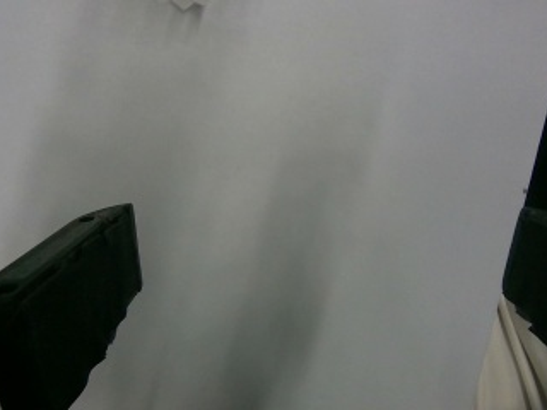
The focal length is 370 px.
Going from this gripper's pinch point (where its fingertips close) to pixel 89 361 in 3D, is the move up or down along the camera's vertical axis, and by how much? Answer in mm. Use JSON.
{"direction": "down", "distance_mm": 23}

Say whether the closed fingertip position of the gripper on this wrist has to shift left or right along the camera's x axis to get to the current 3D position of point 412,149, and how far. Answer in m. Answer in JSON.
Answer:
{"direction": "right", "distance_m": 0.054}

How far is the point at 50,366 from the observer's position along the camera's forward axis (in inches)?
2.49

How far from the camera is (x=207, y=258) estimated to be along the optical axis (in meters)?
0.171

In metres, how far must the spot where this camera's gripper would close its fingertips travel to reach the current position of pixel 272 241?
0.062

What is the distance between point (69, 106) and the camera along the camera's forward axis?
0.548 ft

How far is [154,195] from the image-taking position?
16.9cm

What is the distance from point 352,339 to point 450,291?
54 millimetres

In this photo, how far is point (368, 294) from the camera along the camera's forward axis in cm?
17.6

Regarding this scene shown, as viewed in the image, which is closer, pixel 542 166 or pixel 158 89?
pixel 158 89

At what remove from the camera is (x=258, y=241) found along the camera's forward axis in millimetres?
173

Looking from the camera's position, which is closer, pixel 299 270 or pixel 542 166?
pixel 299 270

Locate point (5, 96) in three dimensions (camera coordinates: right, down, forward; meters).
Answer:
(-0.117, -0.047, 0.165)

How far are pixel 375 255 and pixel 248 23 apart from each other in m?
0.124

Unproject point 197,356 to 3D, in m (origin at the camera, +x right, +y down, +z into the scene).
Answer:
(-0.035, 0.069, 0.171)

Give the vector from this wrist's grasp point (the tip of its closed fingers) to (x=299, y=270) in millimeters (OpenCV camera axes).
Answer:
(-1, 23, 61)

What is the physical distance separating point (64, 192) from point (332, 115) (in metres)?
0.126

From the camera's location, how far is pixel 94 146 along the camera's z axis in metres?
0.168

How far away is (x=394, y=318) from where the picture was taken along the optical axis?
0.582 ft

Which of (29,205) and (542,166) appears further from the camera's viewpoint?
(542,166)

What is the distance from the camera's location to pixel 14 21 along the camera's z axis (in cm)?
16.6

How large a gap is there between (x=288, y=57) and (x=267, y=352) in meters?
0.139

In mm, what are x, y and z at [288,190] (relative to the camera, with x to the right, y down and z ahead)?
(7, -7, 173)

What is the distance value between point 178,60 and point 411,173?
121mm

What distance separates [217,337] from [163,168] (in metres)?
0.081
